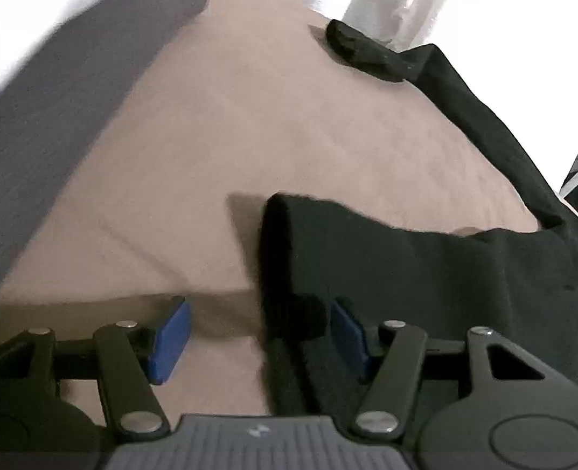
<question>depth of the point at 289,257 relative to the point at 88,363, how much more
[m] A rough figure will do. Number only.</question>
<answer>0.09</answer>
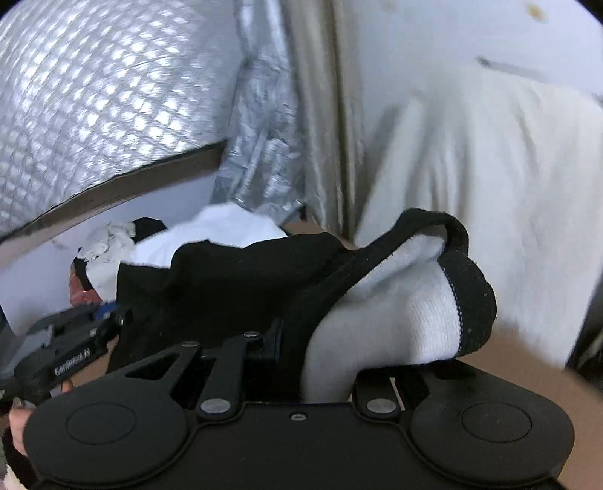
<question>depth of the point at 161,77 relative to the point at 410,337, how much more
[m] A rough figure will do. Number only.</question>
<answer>0.62</answer>
